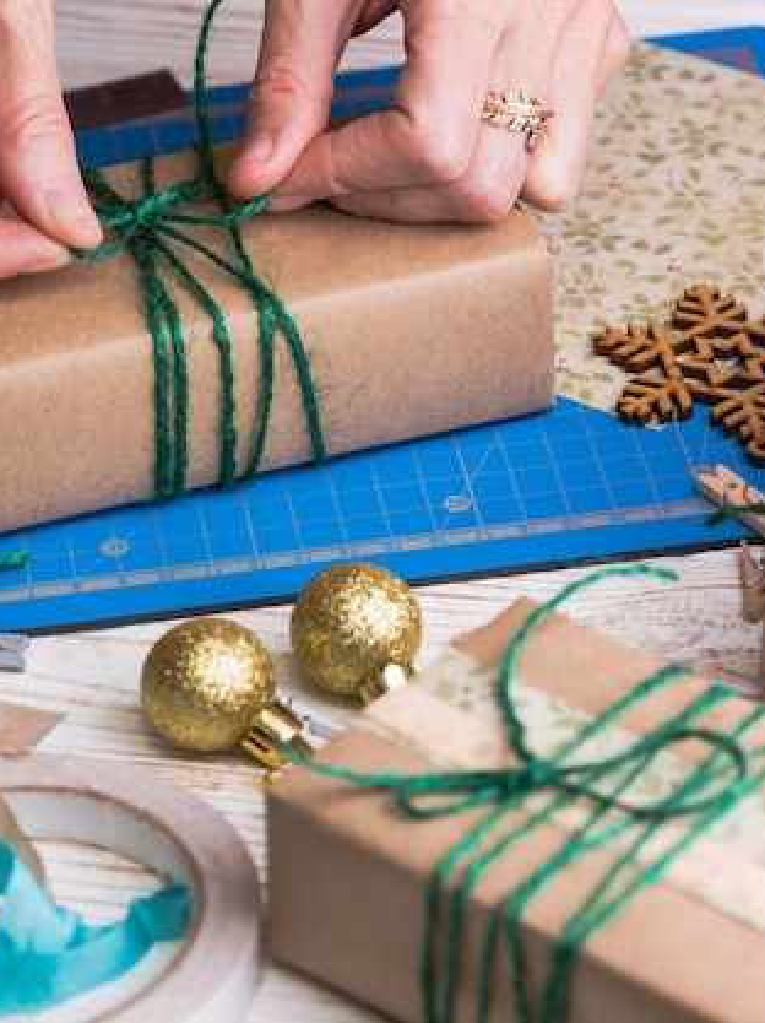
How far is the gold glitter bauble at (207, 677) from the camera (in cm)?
89.8
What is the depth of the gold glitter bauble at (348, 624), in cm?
91.3
